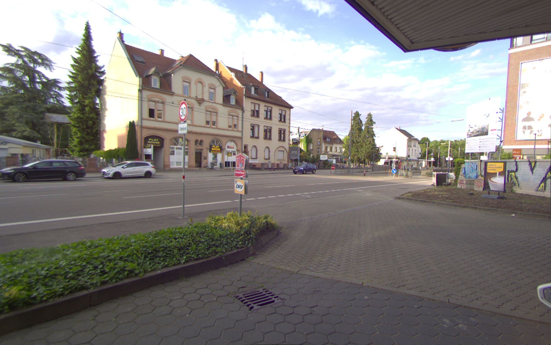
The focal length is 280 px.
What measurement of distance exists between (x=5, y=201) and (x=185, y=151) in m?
28.4

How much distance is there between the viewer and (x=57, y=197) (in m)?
11.2

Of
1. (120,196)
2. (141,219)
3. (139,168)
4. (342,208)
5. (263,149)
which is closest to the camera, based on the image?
(141,219)

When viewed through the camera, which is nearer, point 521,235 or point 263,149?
point 521,235

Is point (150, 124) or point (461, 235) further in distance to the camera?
point (150, 124)

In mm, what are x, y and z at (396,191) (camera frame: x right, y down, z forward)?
(7140, 952, 17031)

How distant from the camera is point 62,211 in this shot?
8919 mm

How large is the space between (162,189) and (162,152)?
874 inches

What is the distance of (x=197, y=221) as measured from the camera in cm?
778

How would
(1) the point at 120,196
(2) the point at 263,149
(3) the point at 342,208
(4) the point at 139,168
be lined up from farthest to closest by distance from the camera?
(2) the point at 263,149
(4) the point at 139,168
(1) the point at 120,196
(3) the point at 342,208

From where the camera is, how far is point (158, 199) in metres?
11.7

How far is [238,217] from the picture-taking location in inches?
231

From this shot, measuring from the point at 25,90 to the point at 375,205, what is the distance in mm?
78205

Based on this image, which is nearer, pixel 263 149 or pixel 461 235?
pixel 461 235

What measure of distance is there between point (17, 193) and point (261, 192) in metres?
10.7

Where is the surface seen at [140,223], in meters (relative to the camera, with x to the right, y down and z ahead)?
(-3.55, 1.21, 7.30)

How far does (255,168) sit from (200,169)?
9.55m

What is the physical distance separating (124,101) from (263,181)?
23.5m

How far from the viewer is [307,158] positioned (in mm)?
64908

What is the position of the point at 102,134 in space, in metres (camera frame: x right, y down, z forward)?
(-24.53, -5.32, 39.54)

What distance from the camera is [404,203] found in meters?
11.5

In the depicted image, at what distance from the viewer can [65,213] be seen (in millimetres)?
8651

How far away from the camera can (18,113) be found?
56.3 meters
